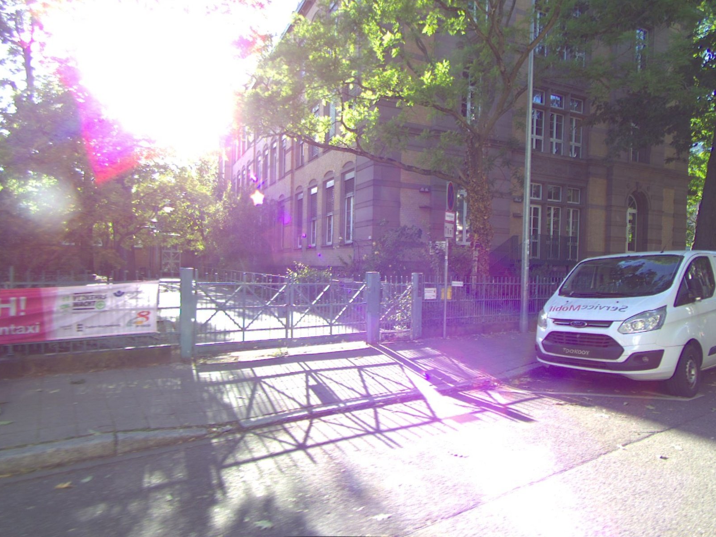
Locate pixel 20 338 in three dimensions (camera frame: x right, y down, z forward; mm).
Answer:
(-4233, 851, 5313)

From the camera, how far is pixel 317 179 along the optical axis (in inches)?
875

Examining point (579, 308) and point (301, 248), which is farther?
point (301, 248)

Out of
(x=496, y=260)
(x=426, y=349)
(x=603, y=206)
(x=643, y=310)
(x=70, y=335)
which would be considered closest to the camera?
(x=70, y=335)

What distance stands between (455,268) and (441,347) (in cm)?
275

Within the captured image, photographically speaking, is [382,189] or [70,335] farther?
[382,189]

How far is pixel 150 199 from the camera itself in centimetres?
921

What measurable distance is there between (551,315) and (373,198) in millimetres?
10857

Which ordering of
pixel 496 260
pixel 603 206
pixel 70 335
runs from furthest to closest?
1. pixel 603 206
2. pixel 496 260
3. pixel 70 335

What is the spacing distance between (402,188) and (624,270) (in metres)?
10.4

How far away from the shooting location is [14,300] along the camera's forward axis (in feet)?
17.4

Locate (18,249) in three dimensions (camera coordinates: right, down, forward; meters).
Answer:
(-4.09, -0.22, 5.11)

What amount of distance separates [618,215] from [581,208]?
7.33 ft

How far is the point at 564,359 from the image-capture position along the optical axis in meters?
6.47

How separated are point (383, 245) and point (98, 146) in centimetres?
919

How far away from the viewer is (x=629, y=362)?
586 centimetres

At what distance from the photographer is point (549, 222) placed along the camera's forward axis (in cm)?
2399

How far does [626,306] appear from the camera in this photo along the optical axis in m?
6.09

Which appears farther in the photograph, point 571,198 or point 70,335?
point 571,198

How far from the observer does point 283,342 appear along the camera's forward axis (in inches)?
297

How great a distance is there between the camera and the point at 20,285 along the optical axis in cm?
589

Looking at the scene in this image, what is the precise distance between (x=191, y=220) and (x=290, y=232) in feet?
49.4

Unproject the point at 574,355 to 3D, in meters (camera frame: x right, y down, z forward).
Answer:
(3.05, 1.19, 6.38)
